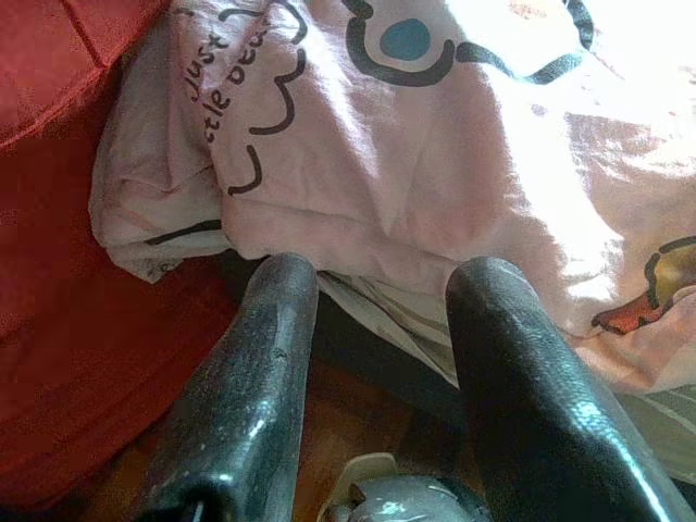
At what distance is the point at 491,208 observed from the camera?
0.216m

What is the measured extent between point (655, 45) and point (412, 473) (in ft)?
1.701

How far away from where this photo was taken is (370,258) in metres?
0.272

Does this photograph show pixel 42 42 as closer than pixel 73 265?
Yes

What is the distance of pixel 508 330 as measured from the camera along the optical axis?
7.3 cm

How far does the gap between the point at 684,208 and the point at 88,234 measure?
1.365ft

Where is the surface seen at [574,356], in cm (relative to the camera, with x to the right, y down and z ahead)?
(3.5, 1.5, 6.6)

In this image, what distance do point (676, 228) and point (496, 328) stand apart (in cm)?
19.5

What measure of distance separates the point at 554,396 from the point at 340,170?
20.0 centimetres

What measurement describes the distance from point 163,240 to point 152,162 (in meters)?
0.064

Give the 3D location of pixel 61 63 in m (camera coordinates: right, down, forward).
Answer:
(-0.148, -0.103, 0.229)

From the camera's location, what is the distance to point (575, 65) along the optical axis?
0.800 ft

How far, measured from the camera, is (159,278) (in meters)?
0.458

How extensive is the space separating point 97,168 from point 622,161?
1.216ft

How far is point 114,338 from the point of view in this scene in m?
0.430

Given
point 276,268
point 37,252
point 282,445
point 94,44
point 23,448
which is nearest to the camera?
point 282,445

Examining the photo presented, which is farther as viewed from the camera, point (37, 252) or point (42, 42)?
point (37, 252)

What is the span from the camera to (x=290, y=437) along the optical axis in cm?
6.2

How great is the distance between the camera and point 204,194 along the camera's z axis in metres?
0.334

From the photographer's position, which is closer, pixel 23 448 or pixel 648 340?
pixel 648 340

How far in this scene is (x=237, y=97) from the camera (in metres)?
0.254

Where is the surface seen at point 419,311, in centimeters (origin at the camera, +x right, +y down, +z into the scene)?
(5.4, 3.7, 32.2)

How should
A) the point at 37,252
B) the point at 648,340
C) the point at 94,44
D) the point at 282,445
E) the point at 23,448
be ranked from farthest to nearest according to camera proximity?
the point at 23,448, the point at 37,252, the point at 94,44, the point at 648,340, the point at 282,445
